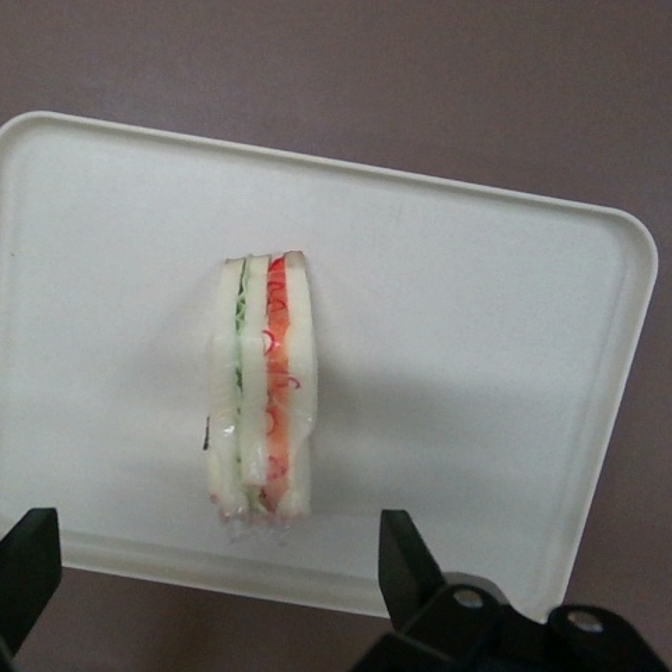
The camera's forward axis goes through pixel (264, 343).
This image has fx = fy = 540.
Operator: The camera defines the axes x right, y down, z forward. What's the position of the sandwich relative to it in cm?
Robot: (0.0, 2.1, 26.0)
